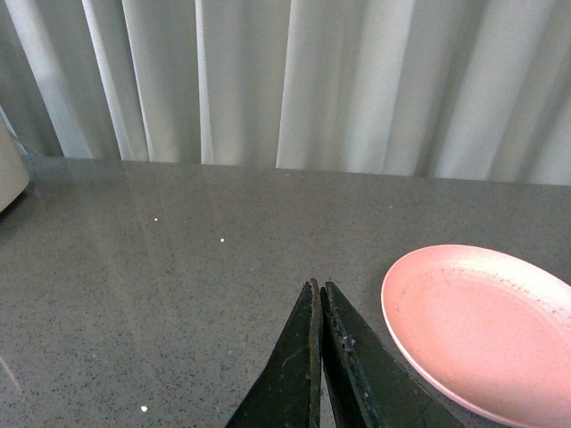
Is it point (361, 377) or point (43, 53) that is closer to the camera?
point (361, 377)

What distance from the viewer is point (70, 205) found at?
22.99 inches

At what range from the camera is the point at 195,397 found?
30.9 centimetres

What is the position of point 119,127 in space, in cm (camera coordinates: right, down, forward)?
(-31.7, -17.6, 68.1)

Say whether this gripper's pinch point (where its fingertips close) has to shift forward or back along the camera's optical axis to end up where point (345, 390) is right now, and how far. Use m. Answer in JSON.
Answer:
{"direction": "back", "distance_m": 0.030}

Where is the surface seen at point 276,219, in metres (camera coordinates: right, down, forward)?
(-0.013, 0.001, 0.546)

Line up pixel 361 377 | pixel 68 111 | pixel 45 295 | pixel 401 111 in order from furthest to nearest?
pixel 68 111 > pixel 401 111 > pixel 45 295 > pixel 361 377

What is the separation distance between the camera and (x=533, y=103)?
58.6 centimetres

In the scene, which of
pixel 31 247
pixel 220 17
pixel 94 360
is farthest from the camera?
pixel 220 17

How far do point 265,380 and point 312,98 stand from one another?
1.973 ft

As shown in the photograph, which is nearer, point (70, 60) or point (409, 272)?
point (409, 272)

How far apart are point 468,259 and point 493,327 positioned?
9.5 cm

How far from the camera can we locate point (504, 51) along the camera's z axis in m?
0.532

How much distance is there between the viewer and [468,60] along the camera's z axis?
0.559 m

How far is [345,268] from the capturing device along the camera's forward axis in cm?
45.1

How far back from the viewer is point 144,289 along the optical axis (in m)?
0.422

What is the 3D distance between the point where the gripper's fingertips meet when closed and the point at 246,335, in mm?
285

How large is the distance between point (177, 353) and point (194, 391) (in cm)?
4.7

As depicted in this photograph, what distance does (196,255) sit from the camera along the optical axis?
474mm

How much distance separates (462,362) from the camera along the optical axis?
335 mm

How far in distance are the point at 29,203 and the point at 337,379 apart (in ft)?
2.215

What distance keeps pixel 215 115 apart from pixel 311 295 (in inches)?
23.80

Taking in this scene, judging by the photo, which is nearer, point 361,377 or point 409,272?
point 361,377

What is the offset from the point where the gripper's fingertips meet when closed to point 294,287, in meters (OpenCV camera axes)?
(0.003, 0.060, 0.321)

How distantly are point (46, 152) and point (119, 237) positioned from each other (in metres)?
0.407

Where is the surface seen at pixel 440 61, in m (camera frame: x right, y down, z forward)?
(0.245, -0.248, 0.557)

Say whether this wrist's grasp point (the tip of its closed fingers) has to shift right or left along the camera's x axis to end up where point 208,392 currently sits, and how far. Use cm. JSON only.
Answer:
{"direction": "left", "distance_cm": 7.7}
